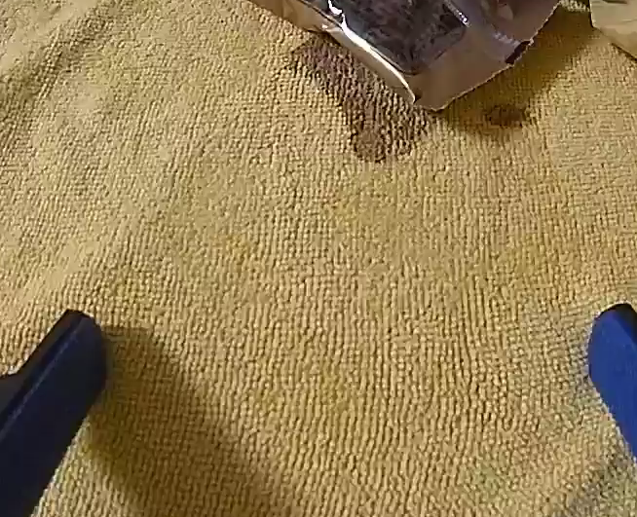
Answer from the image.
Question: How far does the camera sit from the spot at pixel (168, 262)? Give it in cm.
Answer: 12.7 cm

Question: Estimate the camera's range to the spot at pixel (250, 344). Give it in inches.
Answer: 4.7 in

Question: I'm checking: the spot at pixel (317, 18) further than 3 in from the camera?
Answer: yes

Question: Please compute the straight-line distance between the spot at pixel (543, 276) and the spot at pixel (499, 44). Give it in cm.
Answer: 5.9 cm

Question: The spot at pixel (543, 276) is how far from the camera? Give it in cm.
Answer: 12.1 cm

